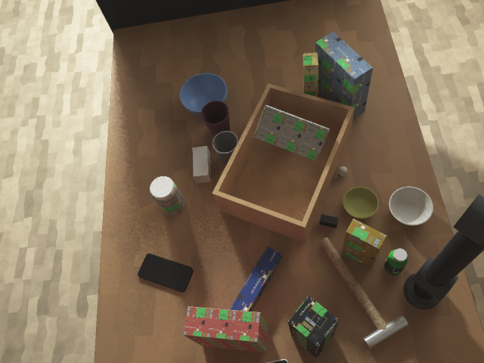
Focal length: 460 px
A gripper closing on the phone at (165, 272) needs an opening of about 7 cm.
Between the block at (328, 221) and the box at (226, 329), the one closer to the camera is the box.
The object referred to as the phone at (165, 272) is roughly 14 cm long.
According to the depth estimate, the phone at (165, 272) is 124 cm from the camera.
